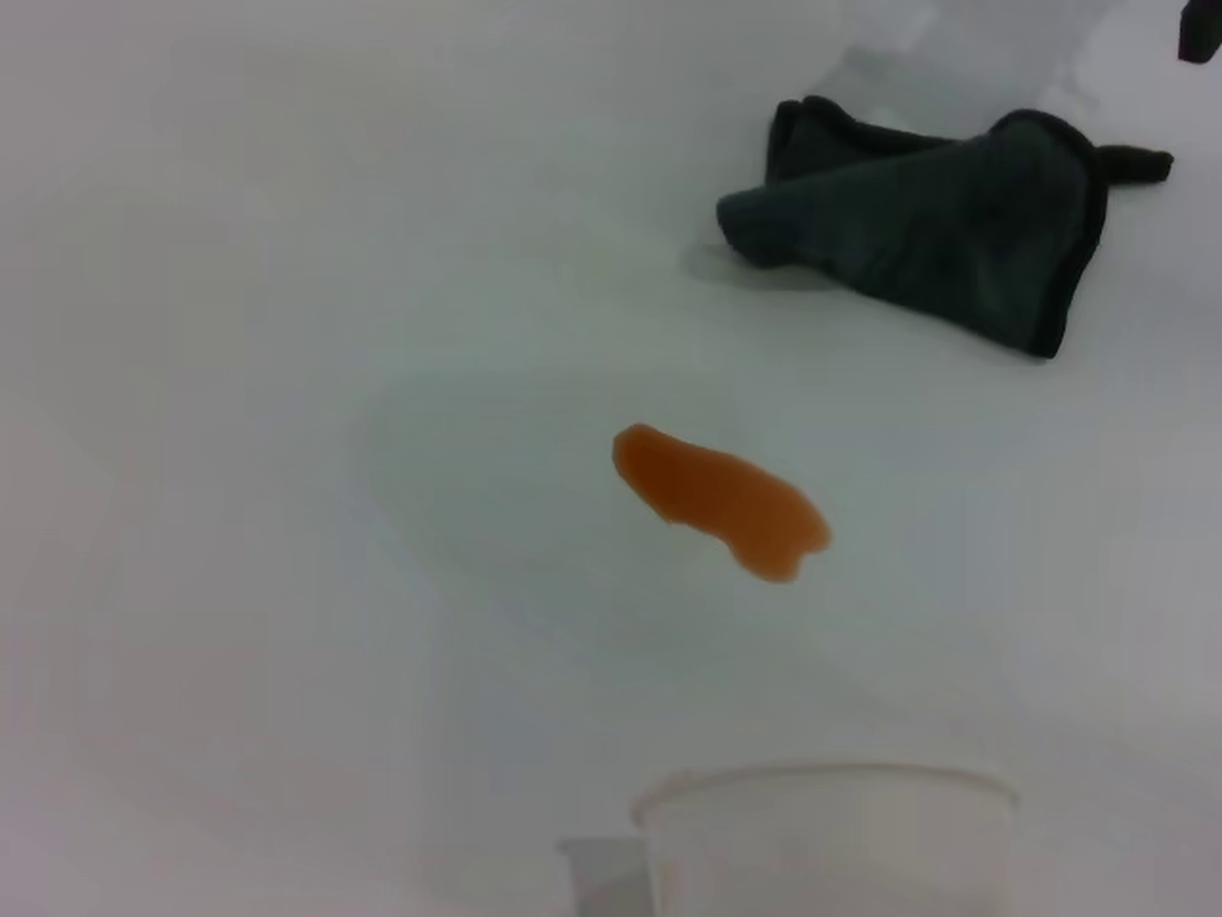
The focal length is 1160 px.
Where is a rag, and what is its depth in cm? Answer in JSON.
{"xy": [936, 220], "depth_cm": 35.9}
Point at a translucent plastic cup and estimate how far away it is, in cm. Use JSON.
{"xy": [821, 822], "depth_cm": 26.0}
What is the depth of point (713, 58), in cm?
43.2
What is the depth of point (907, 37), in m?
0.460
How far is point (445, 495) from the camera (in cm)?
29.9
